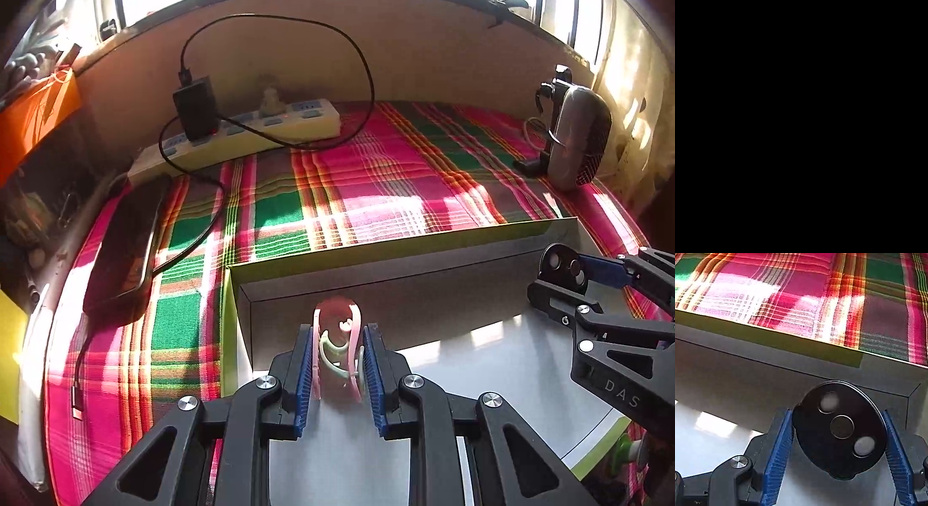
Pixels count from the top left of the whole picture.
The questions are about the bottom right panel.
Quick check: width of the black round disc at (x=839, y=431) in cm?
4.5 cm
